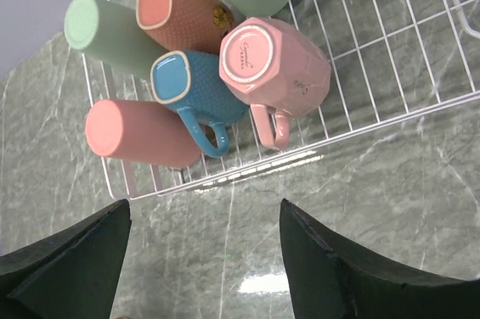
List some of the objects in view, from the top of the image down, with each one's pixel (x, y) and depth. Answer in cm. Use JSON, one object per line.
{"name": "pink mug", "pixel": [273, 68], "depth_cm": 26.6}
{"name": "blue mug", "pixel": [189, 83], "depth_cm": 31.9}
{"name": "pink cup", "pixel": [145, 131], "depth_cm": 35.4}

